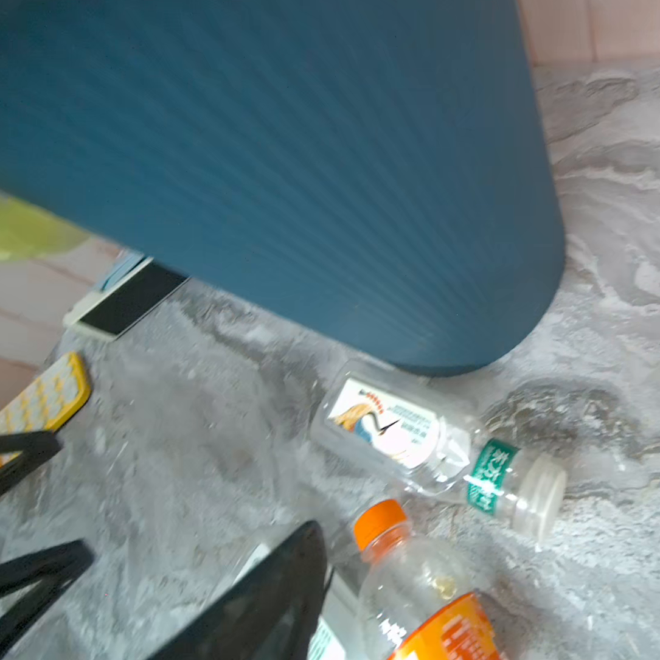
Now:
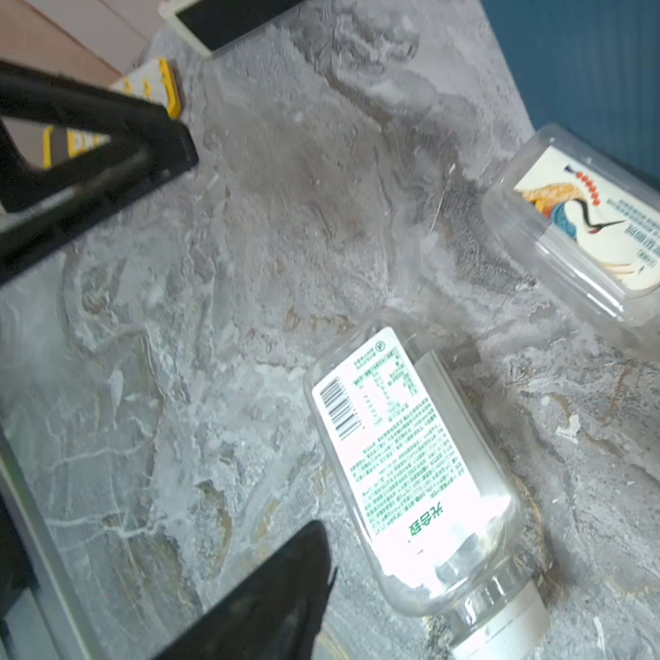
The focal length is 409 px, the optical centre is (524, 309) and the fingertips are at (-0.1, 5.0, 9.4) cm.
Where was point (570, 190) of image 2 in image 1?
[364, 407]
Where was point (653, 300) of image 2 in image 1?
[428, 469]
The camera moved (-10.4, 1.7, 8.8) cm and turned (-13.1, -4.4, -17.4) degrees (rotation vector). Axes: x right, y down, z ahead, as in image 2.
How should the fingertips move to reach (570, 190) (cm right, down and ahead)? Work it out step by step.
Same point in image 1: (364, 407)
Lens distortion: small
Corrected for the turn = (364, 407) rotated by (13.1, 4.4, 17.4) degrees = (394, 267)
Shift in x = 394 − 570 = -176 px
Pixels from centre = 394 − 524 = -130 px
Depth = (focal length × move right − pixels from centre × move ahead) ÷ shift = (409 × (-10.4) − (-130) × 8.8) ÷ (-176) = (-4253.6 − (-1144)) ÷ (-176) = -3109.6 ÷ (-176) = 17.7 cm
Right of the camera ≈ 2.0 cm
Down from the camera ≈ -4.8 cm
Offset = (right, down, depth) − fingertips = (2.0, -4.8, 17.7) − (-0.1, 5.0, 9.4) = (2.1, -9.8, 8.3) cm
Between the fingers? no
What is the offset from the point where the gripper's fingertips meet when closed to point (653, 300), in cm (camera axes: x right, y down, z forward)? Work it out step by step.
Same point in image 1: (428, 469)
Lens distortion: small
Corrected for the turn = (428, 469) rotated by (13.1, 4.4, 17.4) degrees = (438, 340)
Shift in x = 438 − 653 = -215 px
Pixels from centre = 438 − 524 = -86 px
Depth = (focal length × move right − pixels from centre × move ahead) ÷ shift = (409 × (-10.4) − (-86) × 8.8) ÷ (-215) = (-4253.6 − (-756.8)) ÷ (-215) = -3496.8 ÷ (-215) = 16.3 cm
Right of the camera = (x − centre x) × depth ÷ focal length = (653 − 524) × 16.3 ÷ 409 = 5.1 cm
Down from the camera = (y − centre y) × depth ÷ focal length = (300 − 309) × 16.3 ÷ 409 = -0.4 cm
Offset = (right, down, depth) − fingertips = (5.1, -0.4, 16.3) − (-0.1, 5.0, 9.4) = (5.2, -5.4, 6.9) cm
Between the fingers? no
